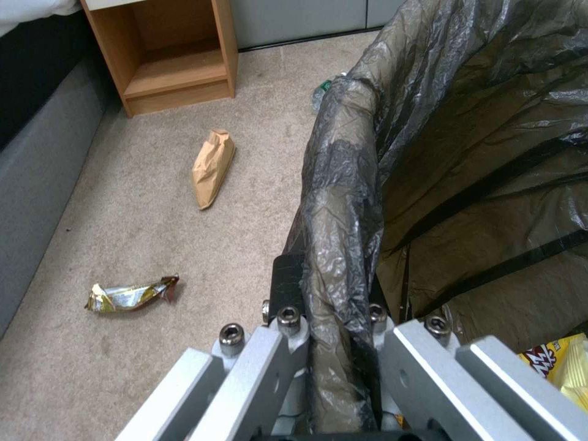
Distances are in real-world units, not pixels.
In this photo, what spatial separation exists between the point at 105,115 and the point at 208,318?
817 millimetres

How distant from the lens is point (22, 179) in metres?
0.671

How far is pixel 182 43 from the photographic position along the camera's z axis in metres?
1.186

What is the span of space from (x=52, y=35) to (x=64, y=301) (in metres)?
0.549

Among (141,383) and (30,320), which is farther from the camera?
(30,320)

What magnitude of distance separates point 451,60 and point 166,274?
0.618 m

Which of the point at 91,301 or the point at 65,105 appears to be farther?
the point at 65,105

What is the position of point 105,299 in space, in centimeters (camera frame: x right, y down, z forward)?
(-37.0, 11.1, 58.1)

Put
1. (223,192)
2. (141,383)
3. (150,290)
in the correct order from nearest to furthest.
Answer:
(141,383) < (150,290) < (223,192)

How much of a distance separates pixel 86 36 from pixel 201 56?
1.178 feet

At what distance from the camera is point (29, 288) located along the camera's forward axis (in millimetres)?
663

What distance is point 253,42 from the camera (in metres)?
1.242

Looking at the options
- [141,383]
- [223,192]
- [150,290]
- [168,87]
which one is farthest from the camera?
[168,87]

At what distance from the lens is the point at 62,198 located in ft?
2.605

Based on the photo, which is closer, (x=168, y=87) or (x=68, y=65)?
(x=68, y=65)

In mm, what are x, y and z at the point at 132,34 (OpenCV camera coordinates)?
(-593, -521, 1087)

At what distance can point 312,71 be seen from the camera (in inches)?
43.04

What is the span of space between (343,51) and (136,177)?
0.816 m

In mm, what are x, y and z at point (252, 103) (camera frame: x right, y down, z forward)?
(-142, -305, 1008)

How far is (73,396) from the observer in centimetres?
52.1

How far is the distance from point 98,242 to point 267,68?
738mm

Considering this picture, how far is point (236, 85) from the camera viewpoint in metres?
1.089

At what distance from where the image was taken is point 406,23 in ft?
0.569
